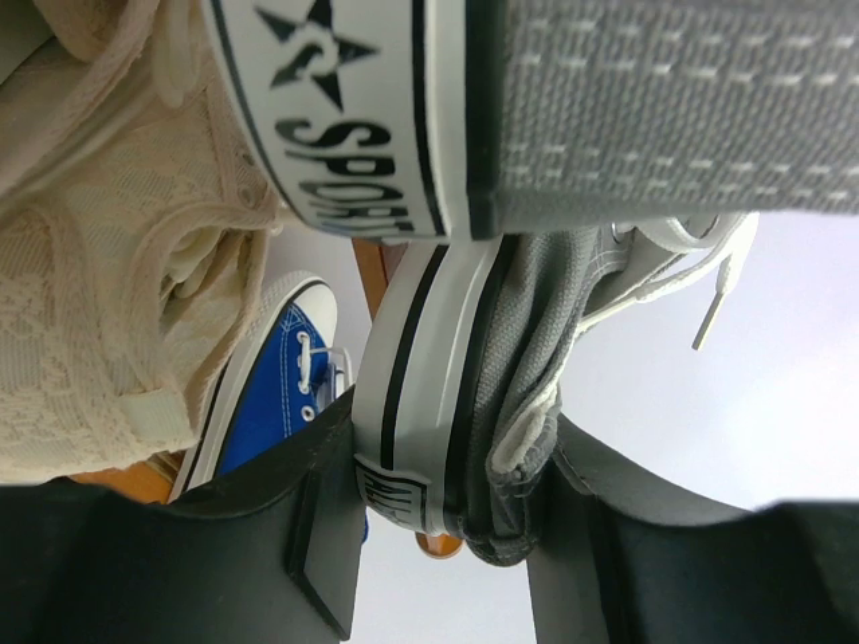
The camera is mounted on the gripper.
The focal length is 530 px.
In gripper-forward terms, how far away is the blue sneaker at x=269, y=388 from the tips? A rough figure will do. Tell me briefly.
Estimated 9cm.
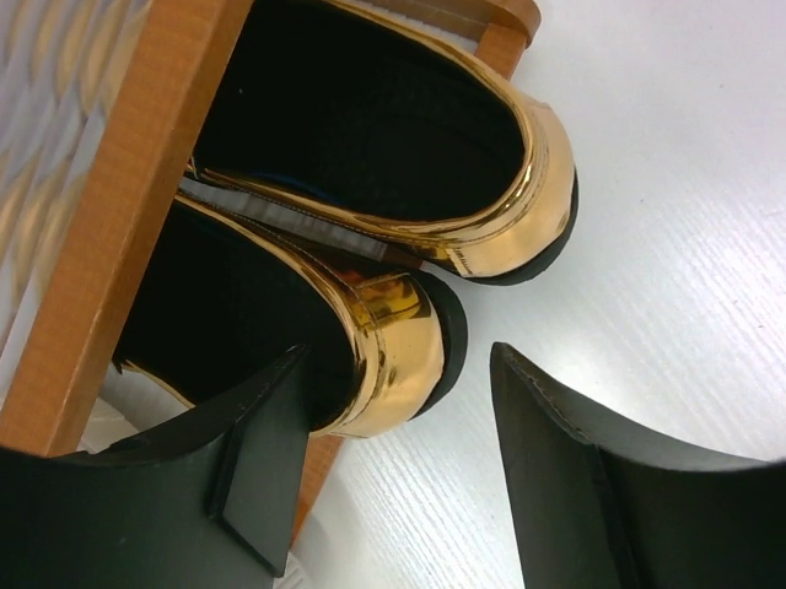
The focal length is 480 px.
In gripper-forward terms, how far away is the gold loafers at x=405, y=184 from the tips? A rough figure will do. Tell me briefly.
Estimated 8cm.
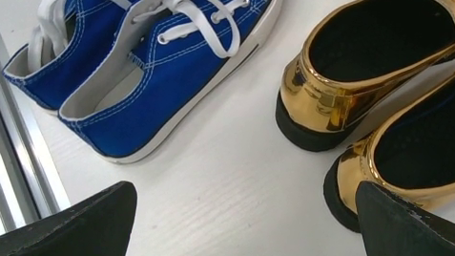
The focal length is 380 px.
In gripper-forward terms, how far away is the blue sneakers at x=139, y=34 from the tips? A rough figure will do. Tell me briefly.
Estimated 18cm.
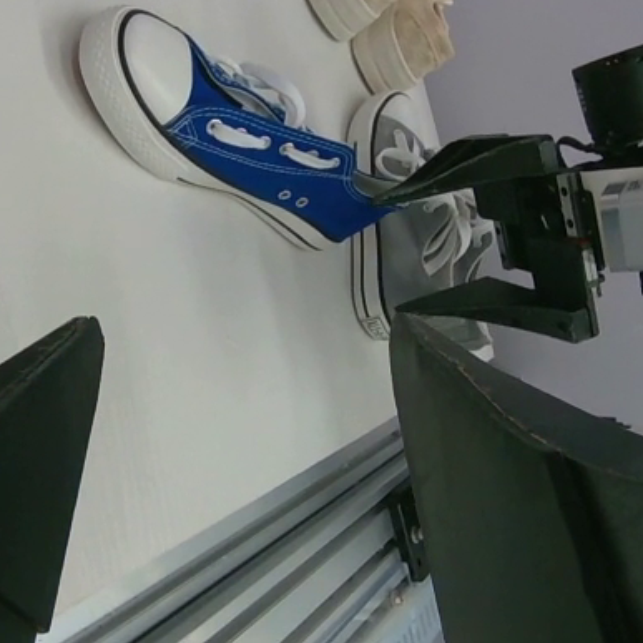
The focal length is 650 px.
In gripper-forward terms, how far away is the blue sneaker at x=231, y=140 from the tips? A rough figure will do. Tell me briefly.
Estimated 21cm.
